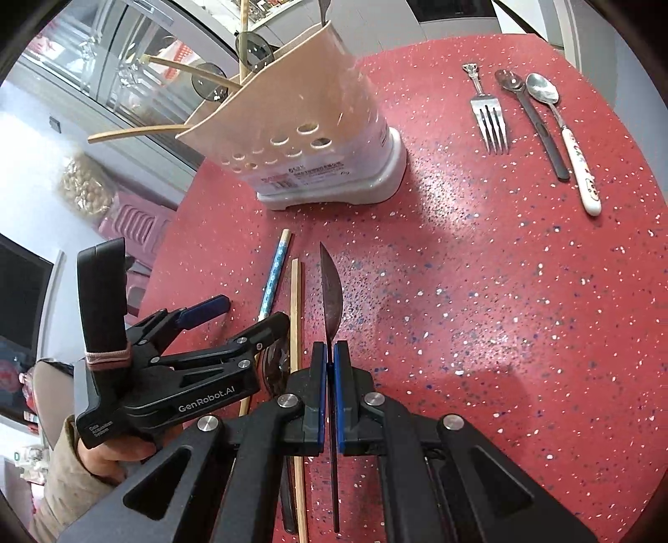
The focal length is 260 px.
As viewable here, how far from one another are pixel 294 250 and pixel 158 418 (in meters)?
0.169

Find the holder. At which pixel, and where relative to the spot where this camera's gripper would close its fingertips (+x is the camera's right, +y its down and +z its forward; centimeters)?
(317,125), offset (-0.7, -13.2, 0.3)

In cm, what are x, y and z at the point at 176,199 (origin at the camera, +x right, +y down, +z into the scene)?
(-82.7, -47.3, 117.9)

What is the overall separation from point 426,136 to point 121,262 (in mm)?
243

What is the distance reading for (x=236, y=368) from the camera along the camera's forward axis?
0.130 m

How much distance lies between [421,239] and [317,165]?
0.290 ft

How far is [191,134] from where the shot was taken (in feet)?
0.490

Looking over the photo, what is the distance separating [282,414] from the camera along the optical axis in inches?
2.88

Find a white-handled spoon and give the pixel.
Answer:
[568, 137]

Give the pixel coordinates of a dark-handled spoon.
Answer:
(540,127)

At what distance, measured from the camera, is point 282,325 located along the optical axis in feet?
0.612

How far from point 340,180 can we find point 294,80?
0.288ft

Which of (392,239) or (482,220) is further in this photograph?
(392,239)

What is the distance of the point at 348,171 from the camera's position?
0.557 feet

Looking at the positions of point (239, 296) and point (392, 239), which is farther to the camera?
point (239, 296)

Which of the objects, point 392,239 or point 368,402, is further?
point 392,239

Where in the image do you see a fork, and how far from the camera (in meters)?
(489,117), 0.141 meters

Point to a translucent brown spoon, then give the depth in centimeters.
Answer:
(331, 293), 13.3 centimeters

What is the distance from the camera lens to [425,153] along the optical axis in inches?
7.16

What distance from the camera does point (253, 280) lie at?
0.240 m

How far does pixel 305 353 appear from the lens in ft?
0.588

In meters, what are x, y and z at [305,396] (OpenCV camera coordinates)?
(-0.008, 0.039, 0.085)

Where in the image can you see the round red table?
[501, 293]
